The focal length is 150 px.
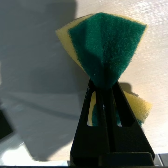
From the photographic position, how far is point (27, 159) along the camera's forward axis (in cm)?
27.3

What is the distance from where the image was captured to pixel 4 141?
261mm

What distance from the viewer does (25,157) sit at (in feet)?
0.893

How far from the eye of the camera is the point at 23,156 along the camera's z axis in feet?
0.889

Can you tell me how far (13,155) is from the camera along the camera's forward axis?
0.873 feet

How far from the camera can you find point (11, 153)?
26.5 cm
